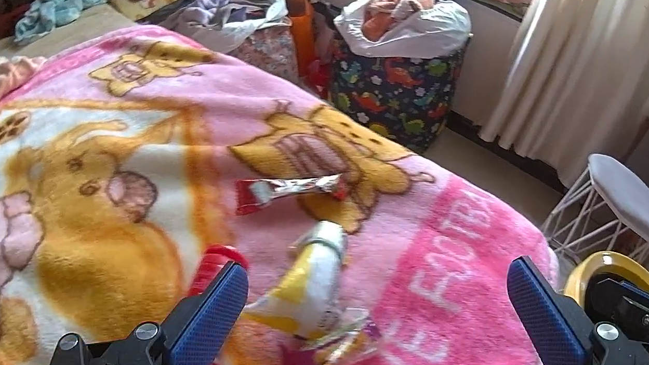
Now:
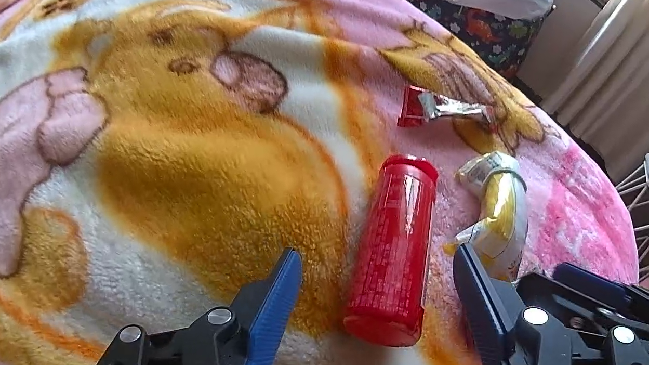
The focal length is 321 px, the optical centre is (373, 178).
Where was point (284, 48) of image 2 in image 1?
[156, 163]
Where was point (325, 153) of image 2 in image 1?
[173, 249]
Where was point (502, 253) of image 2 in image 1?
[302, 315]
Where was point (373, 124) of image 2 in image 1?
[215, 217]
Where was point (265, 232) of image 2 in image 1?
[129, 308]
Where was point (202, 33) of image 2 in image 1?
[101, 158]
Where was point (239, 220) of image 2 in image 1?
[114, 301]
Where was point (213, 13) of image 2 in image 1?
[112, 136]
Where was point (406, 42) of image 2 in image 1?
[263, 131]
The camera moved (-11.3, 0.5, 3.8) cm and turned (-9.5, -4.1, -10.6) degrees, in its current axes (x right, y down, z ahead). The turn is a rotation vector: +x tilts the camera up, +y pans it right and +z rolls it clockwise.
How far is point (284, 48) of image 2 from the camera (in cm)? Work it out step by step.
Same point in image 1: (156, 163)
Lens distortion: too large to triangulate
Depth ≈ 22.9 cm
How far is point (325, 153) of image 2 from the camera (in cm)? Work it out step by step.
Same point in image 1: (173, 249)
Lens distortion: too large to triangulate
Depth ≈ 18.1 cm
